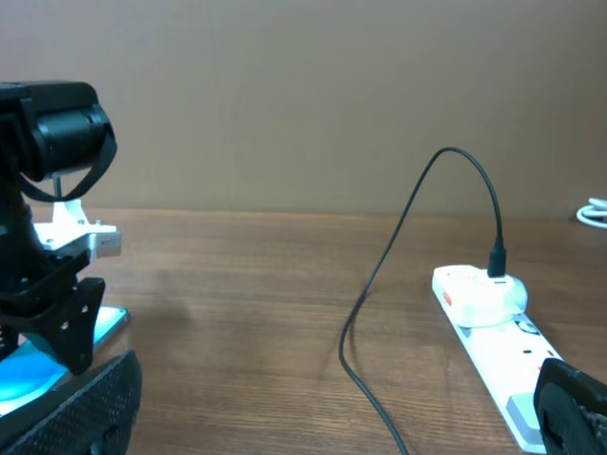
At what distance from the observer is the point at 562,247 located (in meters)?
0.520

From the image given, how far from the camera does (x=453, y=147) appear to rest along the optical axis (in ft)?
1.923

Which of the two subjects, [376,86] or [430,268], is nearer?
[430,268]

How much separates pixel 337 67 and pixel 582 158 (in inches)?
15.04

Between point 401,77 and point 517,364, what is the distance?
404 mm

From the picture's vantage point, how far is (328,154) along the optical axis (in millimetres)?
620

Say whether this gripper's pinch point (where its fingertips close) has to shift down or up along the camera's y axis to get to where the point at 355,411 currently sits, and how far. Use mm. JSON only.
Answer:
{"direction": "down", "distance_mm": 104}

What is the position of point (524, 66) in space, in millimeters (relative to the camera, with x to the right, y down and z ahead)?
(298, -218, 526)

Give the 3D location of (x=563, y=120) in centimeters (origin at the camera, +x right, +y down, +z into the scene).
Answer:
(36.9, -15.2, 54.8)

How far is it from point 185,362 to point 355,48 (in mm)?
439

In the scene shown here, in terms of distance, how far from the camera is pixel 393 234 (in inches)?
22.53

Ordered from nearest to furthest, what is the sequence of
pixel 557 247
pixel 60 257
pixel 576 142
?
1. pixel 60 257
2. pixel 557 247
3. pixel 576 142

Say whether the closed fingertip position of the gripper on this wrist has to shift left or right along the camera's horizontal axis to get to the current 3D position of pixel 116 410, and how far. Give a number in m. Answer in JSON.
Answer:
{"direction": "left", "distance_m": 0.047}

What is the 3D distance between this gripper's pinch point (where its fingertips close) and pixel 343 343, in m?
0.293

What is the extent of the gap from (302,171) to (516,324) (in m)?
0.388

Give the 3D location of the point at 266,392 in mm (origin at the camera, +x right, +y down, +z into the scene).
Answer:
(-29, 131, 330)

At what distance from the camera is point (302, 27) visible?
0.548m

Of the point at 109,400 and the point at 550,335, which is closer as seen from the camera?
the point at 109,400

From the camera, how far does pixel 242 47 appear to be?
572mm

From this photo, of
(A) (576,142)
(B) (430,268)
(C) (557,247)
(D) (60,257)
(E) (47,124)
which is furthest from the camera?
(A) (576,142)

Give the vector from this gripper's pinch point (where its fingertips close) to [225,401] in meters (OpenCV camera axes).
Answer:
(-0.068, 0.101, 0.230)

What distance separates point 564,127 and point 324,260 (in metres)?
0.393

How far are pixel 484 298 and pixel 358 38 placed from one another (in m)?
0.384

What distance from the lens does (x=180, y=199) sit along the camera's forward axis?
0.689 metres

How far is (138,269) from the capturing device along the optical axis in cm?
51.9

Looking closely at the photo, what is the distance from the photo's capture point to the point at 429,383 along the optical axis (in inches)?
12.85

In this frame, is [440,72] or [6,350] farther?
[440,72]
